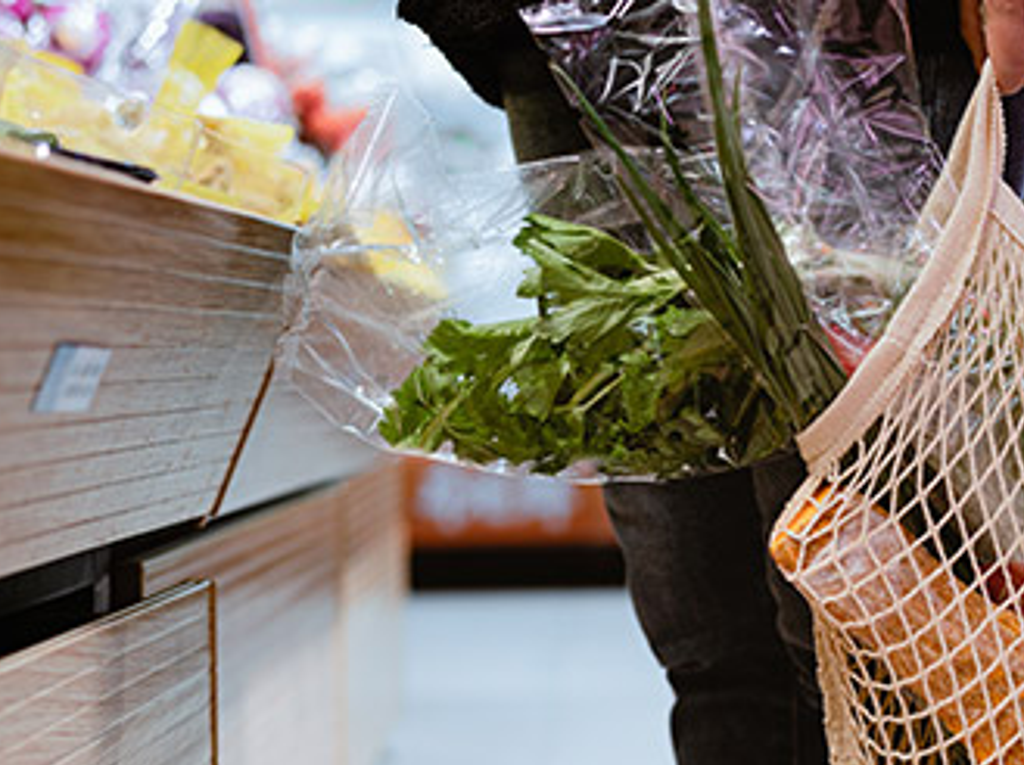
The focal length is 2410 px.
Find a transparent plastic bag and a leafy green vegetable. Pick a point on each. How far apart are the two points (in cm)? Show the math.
Transparent plastic bag: at (468, 318), depth: about 135.2 cm
Leafy green vegetable: at (586, 371), depth: about 125.9 cm
Gap in the image plane: about 8.8 cm
Depth gap = 135.2 - 125.9 = 9.3 cm
Total distance = sqrt(gap in the image plane^2 + depth gap^2) = sqrt(8.8^2 + 9.3^2) = 12.8 cm
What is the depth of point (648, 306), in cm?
127.2
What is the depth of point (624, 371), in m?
1.254
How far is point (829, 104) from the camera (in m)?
1.301
